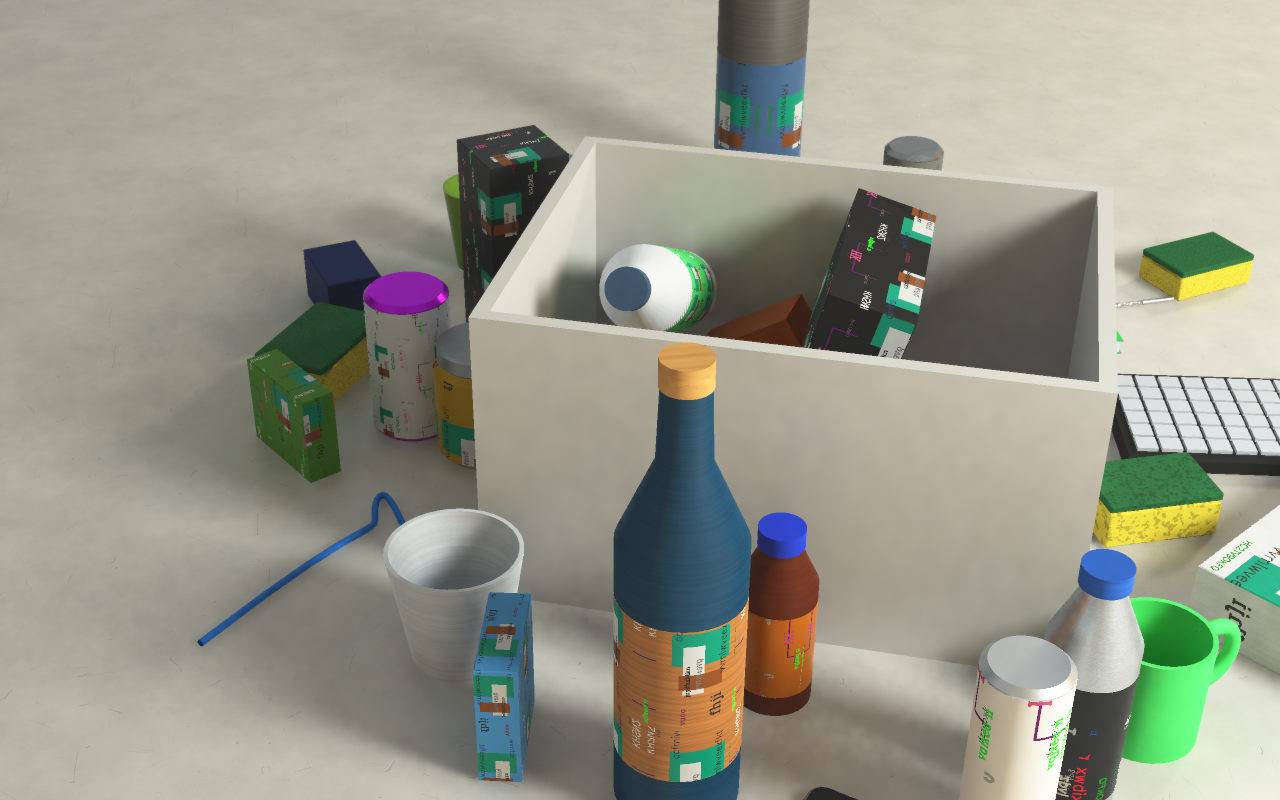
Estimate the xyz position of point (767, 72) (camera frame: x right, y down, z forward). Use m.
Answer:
(0.123, -0.316, 1.652)

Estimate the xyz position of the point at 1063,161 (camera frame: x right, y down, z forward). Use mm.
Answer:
(456, -257, 1844)

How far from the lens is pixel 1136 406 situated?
4.543 feet

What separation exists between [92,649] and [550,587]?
30.8cm

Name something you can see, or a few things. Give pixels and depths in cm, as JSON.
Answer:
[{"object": "box", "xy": [504, 687], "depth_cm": 100.1}, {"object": "block", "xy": [339, 274], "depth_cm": 150.4}]

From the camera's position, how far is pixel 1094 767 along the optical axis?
0.99m

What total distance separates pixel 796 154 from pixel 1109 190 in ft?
1.67

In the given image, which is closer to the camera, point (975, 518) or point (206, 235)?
point (975, 518)

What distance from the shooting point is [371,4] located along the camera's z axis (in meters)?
2.26

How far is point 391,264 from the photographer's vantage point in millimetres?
1625

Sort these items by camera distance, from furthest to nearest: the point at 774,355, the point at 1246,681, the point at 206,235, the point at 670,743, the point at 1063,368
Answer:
the point at 206,235 > the point at 1063,368 > the point at 1246,681 > the point at 774,355 > the point at 670,743

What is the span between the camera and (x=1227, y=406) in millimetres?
1386

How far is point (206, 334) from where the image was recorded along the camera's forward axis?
1507 millimetres

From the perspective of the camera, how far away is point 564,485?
3.722 feet

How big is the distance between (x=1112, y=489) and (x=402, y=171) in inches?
34.35

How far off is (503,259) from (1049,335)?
443mm

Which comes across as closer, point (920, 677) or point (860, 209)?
point (920, 677)

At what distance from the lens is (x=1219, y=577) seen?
1138mm
